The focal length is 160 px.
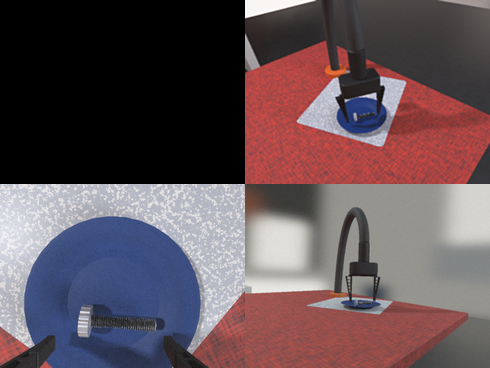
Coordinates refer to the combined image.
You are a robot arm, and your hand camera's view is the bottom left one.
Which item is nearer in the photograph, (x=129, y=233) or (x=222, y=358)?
(x=129, y=233)

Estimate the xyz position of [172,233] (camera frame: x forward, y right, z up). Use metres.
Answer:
(0.161, 0.051, 0.043)

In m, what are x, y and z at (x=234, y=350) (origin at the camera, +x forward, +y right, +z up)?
(0.172, 0.121, -0.080)

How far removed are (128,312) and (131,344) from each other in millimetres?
34

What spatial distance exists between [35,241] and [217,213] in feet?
0.607

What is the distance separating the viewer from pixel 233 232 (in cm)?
16.3

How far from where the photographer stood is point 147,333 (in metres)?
0.163

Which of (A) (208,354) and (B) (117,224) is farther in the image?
(A) (208,354)

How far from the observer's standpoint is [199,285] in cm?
16.5

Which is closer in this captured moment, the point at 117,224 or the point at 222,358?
the point at 117,224

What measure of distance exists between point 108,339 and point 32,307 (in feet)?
0.259

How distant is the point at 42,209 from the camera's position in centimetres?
15.7

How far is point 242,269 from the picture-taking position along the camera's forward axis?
16.5cm

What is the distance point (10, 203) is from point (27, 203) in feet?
0.054

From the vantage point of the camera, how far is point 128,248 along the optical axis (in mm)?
152

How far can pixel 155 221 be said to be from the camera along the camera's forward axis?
6.31 inches

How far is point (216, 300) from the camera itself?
0.167 m
